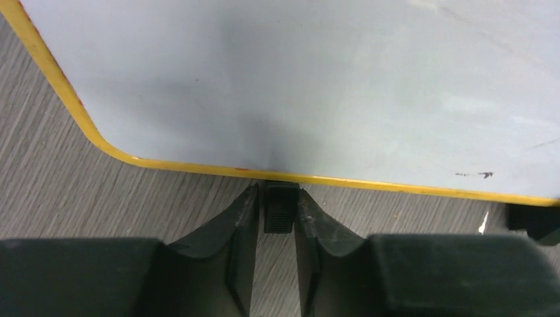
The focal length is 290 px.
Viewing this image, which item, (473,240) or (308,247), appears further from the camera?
(308,247)

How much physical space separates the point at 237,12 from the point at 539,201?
171mm

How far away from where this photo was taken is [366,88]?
9.3cm

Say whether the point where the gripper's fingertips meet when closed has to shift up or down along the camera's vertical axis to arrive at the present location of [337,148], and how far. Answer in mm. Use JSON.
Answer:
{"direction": "up", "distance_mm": 23}

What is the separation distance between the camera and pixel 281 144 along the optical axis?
11.6cm

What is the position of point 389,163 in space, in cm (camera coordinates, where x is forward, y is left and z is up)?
(12.7, -4.9, -0.1)

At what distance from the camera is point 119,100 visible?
0.098m

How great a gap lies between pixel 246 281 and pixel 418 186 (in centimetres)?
9.9

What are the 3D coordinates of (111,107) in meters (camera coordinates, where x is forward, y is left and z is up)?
(0.100, 0.059, 0.019)

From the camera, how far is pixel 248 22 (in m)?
0.075

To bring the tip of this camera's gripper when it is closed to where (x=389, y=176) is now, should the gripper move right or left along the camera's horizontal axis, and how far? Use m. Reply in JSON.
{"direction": "right", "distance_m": 0.055}

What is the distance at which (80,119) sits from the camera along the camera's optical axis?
10.5 centimetres

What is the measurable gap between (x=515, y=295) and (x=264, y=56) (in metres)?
0.075

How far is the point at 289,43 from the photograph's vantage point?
0.261ft

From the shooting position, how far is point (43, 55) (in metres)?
0.083

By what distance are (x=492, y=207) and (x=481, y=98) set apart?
0.098 m

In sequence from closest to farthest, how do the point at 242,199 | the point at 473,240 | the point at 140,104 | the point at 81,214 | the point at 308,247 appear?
the point at 473,240 < the point at 308,247 < the point at 140,104 < the point at 242,199 < the point at 81,214

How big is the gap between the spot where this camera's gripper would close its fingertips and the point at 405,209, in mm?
74

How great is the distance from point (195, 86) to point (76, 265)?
2.75 inches

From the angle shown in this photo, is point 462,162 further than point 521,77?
Yes

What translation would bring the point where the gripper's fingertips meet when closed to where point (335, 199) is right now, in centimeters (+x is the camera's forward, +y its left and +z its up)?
(0.6, -3.3, -0.3)

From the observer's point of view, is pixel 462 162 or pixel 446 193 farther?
pixel 446 193

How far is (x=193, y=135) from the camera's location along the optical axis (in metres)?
0.112

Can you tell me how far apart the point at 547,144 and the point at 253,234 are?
0.126 meters

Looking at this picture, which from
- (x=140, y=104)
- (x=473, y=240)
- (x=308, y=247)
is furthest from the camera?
(x=140, y=104)

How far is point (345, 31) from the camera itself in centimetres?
7.6

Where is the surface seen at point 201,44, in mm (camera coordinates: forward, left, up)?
(80, 22, 33)
